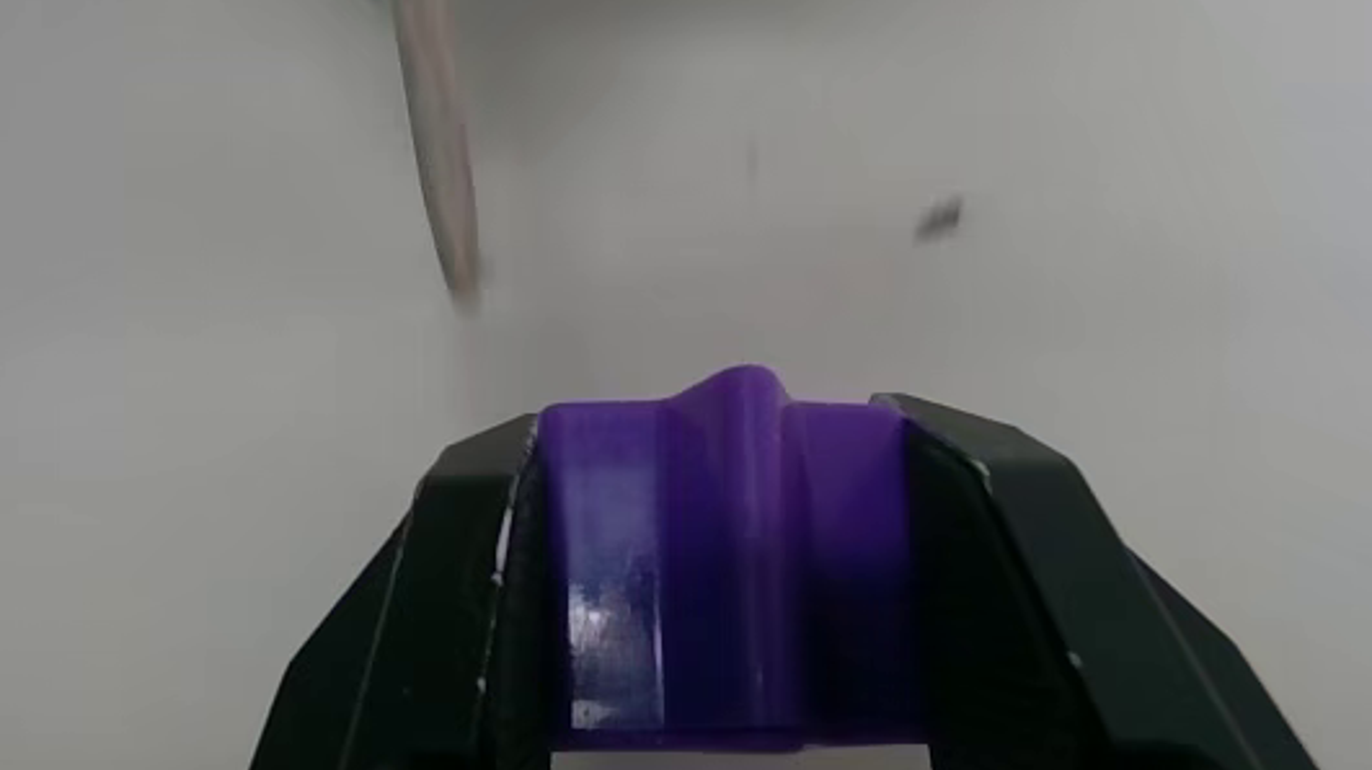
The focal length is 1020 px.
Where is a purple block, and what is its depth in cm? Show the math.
Location: (732, 577)
Opposite edges: (718, 377), (740, 748)
Span in the image = √((740 − 718)² + (748 − 377)²) = 372 px
Actual span ≈ 2.9 cm
Distance from the camera = focal length × actual span ÷ span in the image = 1020 × 2.9 ÷ 372 = 8.0 cm
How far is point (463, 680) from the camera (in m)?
0.061
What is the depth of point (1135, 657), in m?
0.060
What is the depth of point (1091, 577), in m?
0.064
